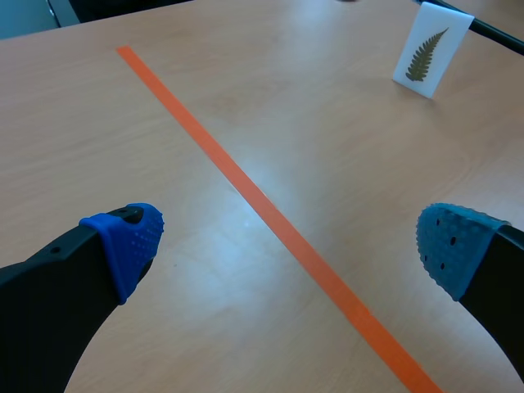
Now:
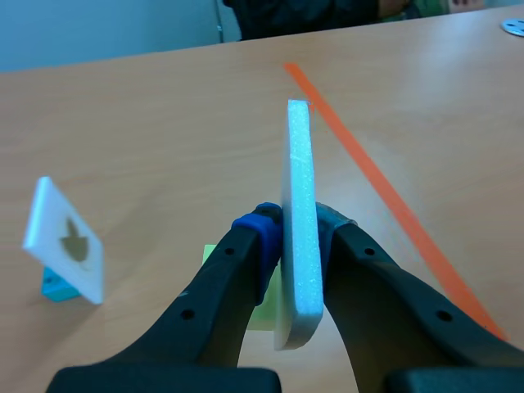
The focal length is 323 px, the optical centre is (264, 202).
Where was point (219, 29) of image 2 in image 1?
[51, 13]
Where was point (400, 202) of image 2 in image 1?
[243, 174]
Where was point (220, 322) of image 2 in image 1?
on the gripper
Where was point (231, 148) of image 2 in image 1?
[61, 152]
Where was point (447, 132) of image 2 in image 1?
[282, 98]
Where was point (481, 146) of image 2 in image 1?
[312, 107]
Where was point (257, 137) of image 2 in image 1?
[91, 135]
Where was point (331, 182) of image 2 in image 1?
[174, 168]
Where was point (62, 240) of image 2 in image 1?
out of view
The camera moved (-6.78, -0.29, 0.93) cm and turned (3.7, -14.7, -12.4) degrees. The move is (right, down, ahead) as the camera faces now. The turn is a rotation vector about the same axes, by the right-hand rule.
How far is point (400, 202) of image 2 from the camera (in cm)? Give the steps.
Same point in image 1: (243, 174)
Lens distortion: small
Corrected for the turn = (243, 174) rotated by (-3.7, 14.7, 12.4) degrees = (330, 200)
Parallax in x = 330 - 400 = -70 px
Pixels from centre = 330 - 264 = 66 px
Depth = (focal length × move right - pixels from centre × move ahead) / parallax = (323 × (-6.78) - 66 × 0.93) / (-70) = (-2189.94 - 61.38) / (-70) = -2251.32 / (-70) = 32.2 cm
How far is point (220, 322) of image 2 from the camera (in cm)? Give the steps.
Same point in image 1: it moves with the camera, so can't triangulate
Depth ≈ 7.1 cm
